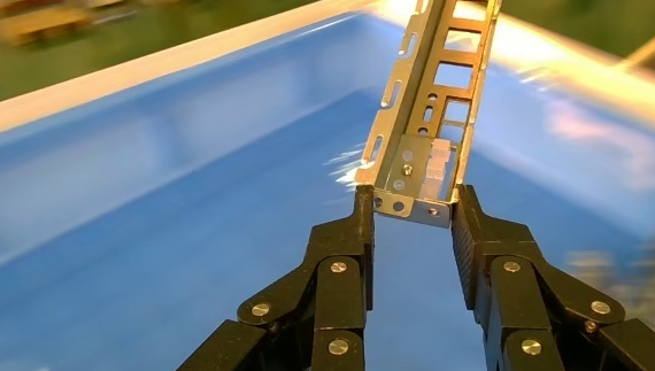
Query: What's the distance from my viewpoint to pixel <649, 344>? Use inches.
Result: 3.5
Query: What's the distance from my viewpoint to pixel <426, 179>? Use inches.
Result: 6.7
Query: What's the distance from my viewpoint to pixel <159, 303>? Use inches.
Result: 12.3
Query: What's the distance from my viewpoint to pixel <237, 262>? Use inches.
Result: 13.2
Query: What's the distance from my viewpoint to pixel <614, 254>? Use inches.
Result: 12.9
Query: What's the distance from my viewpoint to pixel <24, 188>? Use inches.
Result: 13.7
